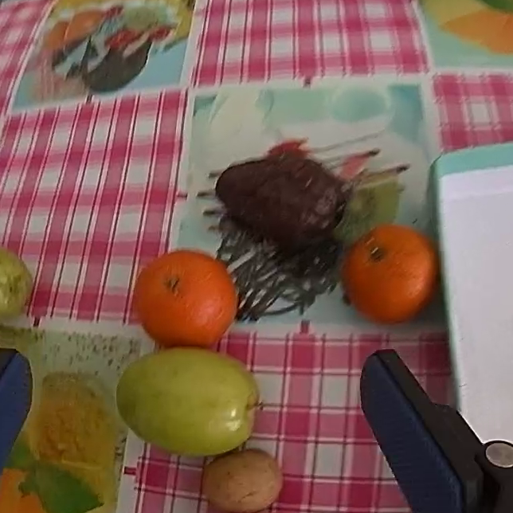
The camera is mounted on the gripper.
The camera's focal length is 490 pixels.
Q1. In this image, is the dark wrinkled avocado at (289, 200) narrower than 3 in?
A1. yep

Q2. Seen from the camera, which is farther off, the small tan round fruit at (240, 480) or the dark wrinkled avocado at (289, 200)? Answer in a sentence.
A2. Given the small tan round fruit at (240, 480) and the dark wrinkled avocado at (289, 200), the farther one from the lens is the dark wrinkled avocado.

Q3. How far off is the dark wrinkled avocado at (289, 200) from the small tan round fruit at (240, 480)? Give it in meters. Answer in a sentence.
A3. The dark wrinkled avocado at (289, 200) lies at a distance from the small tan round fruit at (240, 480) of about 0.099 m.

